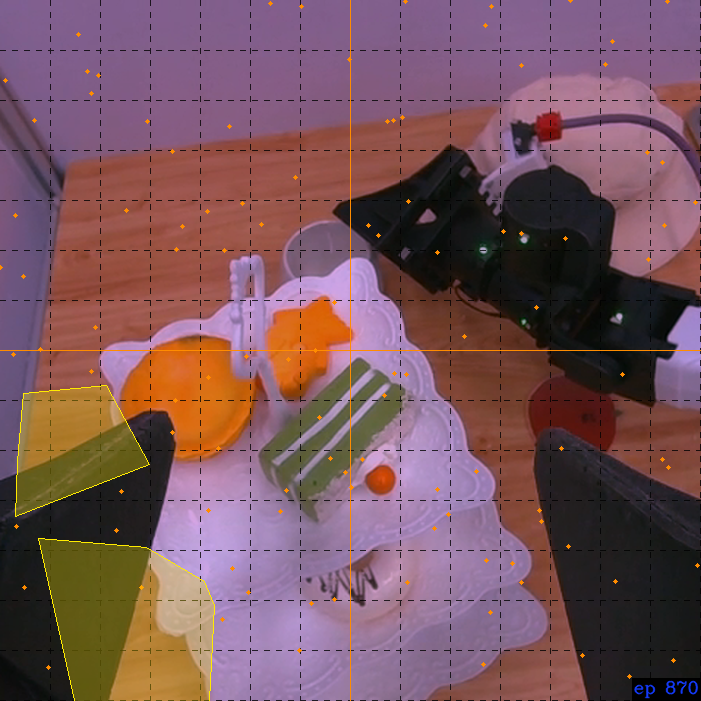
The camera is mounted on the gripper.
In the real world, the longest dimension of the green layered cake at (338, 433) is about 6.6 centimetres.
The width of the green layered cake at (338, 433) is 3.2 centimetres.
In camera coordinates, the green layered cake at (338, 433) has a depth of 26.0 centimetres.
